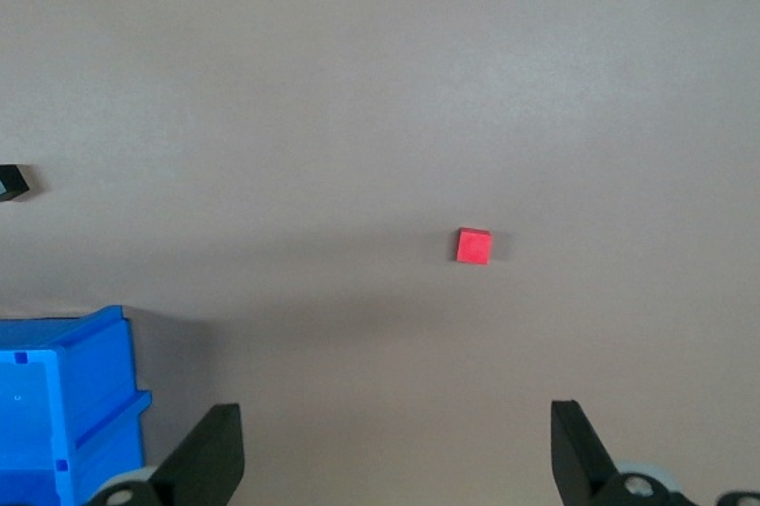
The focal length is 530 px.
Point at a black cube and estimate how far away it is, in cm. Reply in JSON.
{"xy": [10, 182], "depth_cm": 63.6}
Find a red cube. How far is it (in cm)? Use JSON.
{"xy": [472, 244], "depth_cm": 61.2}
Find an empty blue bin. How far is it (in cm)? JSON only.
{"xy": [63, 407], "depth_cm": 52.2}
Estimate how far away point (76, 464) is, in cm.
54.1
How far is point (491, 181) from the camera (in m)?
0.63
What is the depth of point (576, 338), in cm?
65.3
